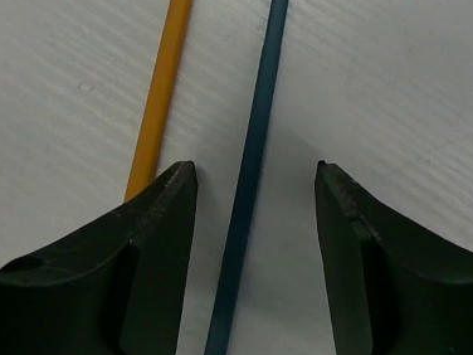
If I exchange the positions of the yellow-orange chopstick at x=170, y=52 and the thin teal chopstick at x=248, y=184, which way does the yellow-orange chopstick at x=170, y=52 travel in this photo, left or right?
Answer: right
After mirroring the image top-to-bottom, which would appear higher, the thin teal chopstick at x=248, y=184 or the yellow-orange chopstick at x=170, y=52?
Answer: the thin teal chopstick
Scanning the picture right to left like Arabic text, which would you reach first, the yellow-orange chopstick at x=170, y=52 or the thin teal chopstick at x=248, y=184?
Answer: the thin teal chopstick
